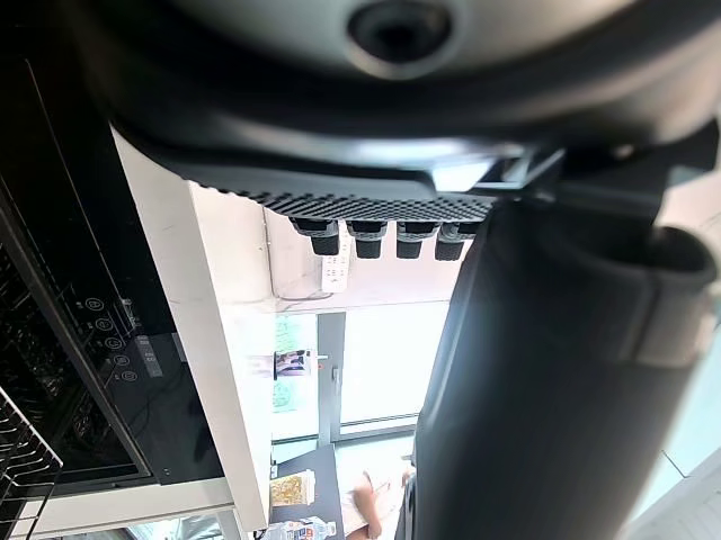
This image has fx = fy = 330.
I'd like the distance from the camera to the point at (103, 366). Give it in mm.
364 millimetres
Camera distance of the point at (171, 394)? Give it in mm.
403 millimetres
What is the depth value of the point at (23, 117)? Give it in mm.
219 millimetres
